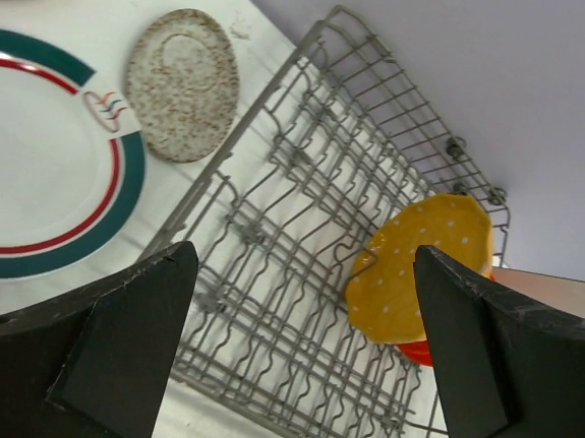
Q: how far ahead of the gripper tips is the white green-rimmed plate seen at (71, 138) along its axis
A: roughly 7.1 inches
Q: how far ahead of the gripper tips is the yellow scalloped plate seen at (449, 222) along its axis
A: roughly 7.9 inches
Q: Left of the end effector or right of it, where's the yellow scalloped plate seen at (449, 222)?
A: right
